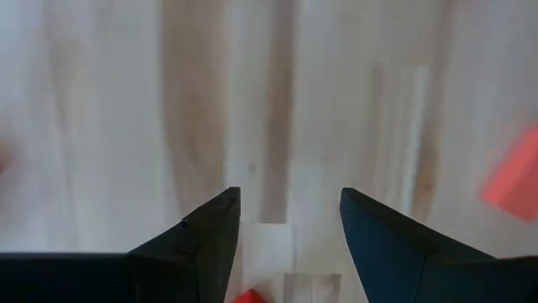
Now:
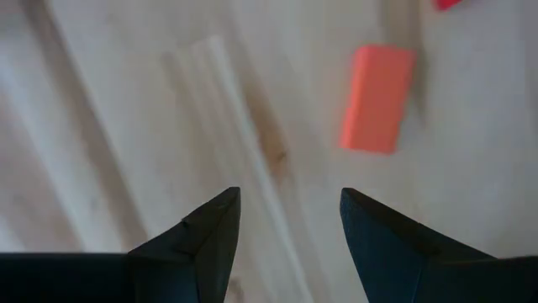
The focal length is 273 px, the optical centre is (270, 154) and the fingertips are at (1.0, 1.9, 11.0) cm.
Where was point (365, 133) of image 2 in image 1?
[516, 198]
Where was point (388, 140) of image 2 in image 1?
[536, 210]
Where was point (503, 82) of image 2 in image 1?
out of view
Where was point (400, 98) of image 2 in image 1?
out of view
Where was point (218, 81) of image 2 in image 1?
[408, 108]
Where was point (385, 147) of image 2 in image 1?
[529, 216]
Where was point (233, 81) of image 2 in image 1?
[419, 114]
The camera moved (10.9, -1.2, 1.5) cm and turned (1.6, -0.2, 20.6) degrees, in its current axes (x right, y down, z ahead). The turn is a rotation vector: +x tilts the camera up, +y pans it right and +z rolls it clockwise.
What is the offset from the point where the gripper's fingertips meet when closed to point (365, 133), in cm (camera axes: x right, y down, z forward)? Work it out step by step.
Same point in image 1: (516, 198)
Lens distortion: small
Corrected for the turn = (516, 198) rotated by (-1.6, 0.2, -20.6) degrees = (519, 116)
Parallax in x = 519 - 365 = 154 px
Pixels from centre = 519 - 270 = 249 px
Depth = (focal length * move right - pixels from centre * move ahead) / parallax = (273 * 10.9 - 249 * 1.5) / 154 = (2975.7 - 373.5) / 154 = 2602.2 / 154 = 16.9 cm
Right of the camera = (x - centre x) * depth / focal length = (365 - 270) * 16.9 / 273 = 5.9 cm
Down from the camera = (y - centre y) * depth / focal length = (133 - 154) * 16.9 / 273 = -1.3 cm
From the fingertips = (right, down, depth) - fingertips = (5.9, -1.3, 16.9) - (1.0, 1.9, 11.0) = (4.9, -3.2, 5.9) cm
Between the fingers? no
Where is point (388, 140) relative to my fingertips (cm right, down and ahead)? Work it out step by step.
Same point in image 1: (536, 210)
Lens distortion: small
Corrected for the turn = (536, 210) rotated by (-1.6, 0.2, -20.6) degrees = (542, 120)
Parallax in x = 542 - 388 = 154 px
Pixels from centre = 542 - 270 = 272 px
Depth = (focal length * move right - pixels from centre * move ahead) / parallax = (273 * 10.9 - 272 * 1.5) / 154 = (2975.7 - 408) / 154 = 2567.7 / 154 = 16.7 cm
Right of the camera = (x - centre x) * depth / focal length = (388 - 270) * 16.7 / 273 = 7.2 cm
Down from the camera = (y - centre y) * depth / focal length = (140 - 154) * 16.7 / 273 = -0.9 cm
From the fingertips = (right, down, depth) - fingertips = (7.2, -0.9, 16.7) - (1.0, 1.9, 11.0) = (6.2, -2.8, 5.7) cm
Between the fingers? no
